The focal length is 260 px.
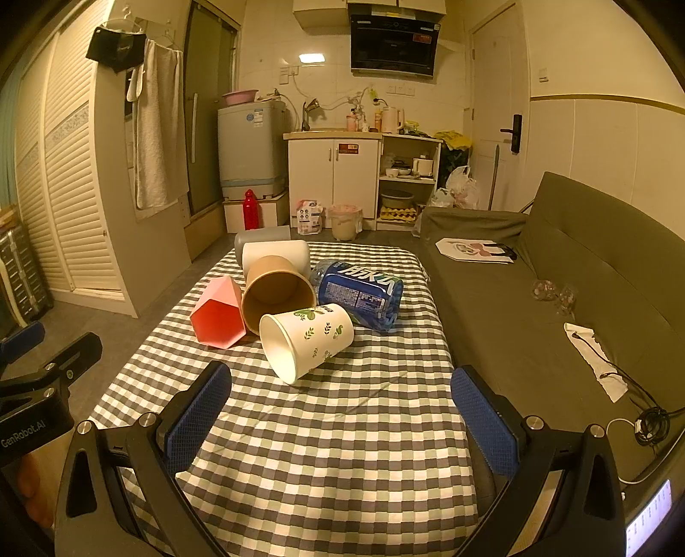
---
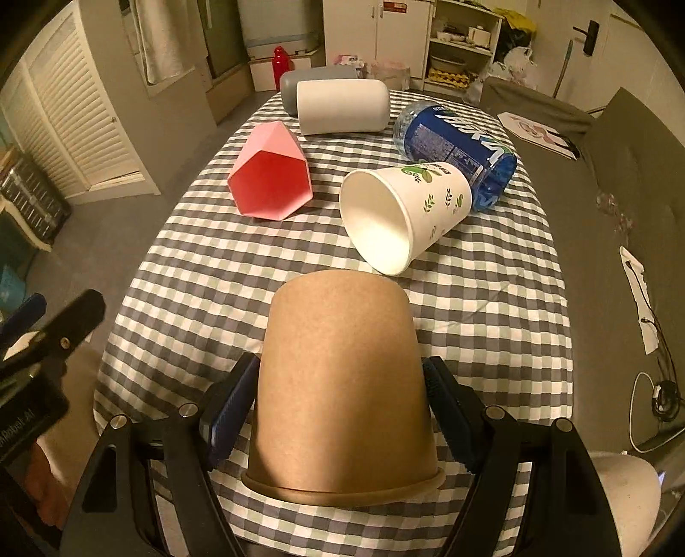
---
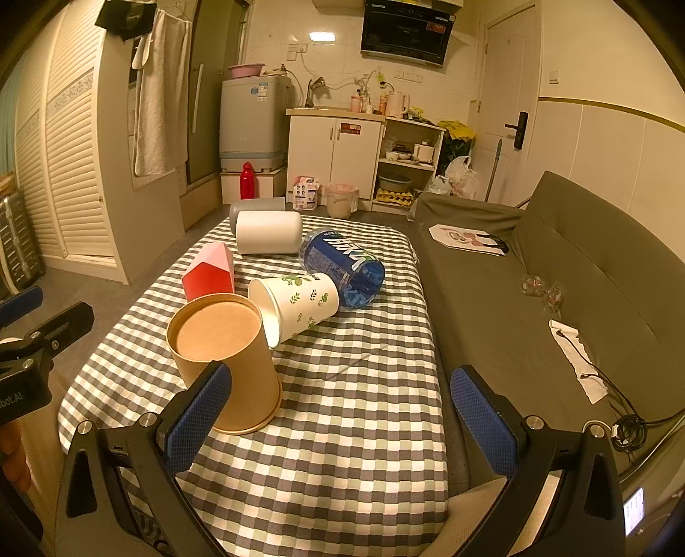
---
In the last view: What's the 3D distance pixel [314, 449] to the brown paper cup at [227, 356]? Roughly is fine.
10 cm
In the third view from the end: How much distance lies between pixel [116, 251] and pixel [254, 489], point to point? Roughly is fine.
127 cm
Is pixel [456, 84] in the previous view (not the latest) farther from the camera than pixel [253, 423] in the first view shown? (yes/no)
yes
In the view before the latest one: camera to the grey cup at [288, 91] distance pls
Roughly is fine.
27 cm
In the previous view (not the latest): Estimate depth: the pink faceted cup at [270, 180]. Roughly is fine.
18 cm
